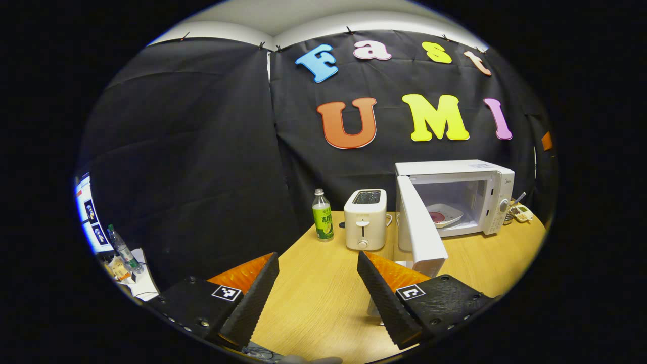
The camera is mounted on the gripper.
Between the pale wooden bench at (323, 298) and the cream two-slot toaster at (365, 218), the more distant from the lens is the cream two-slot toaster.
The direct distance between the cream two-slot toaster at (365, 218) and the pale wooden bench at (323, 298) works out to 9.8 in.
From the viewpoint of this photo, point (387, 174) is 28.6 in away.
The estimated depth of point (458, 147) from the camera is 22.9 in.
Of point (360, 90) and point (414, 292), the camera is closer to point (414, 292).
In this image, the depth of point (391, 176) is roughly 28.4 in.
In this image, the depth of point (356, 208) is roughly 16.7 in.
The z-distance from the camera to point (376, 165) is 28.9 in.
